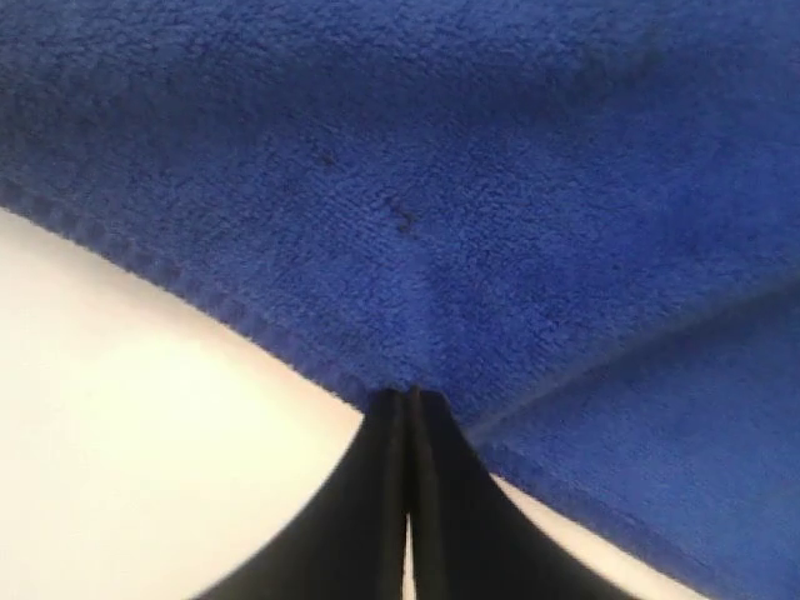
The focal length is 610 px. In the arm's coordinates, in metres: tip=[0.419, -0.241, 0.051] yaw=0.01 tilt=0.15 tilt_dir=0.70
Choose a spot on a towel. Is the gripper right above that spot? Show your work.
Towel: at (439, 189)
Where the gripper would land: (396, 399)
Error right in the picture ≈ 0.008 m
Error up in the picture ≈ 0.046 m
Picture right, in the arm's axes = (cos(yaw), sin(yaw)) = (cos(0.01), sin(0.01)) = (1.000, 0.010)
Picture up, in the arm's axes = (-sin(yaw), cos(yaw)) = (-0.010, 1.000)
Move = error right × picture right + error up × picture up = 0.008 × (1.000, 0.010) + 0.046 × (-0.010, 1.000) = (0.008, 0.046) m
Target = tip + move = (0.419, -0.241) + (0.008, 0.046) = (0.427, -0.195) m
Length of the move = √(0.008² + 0.046²) = 0.047 m
Lined up (within 0.02 m)? 0.047 ≥ 0.02, so no
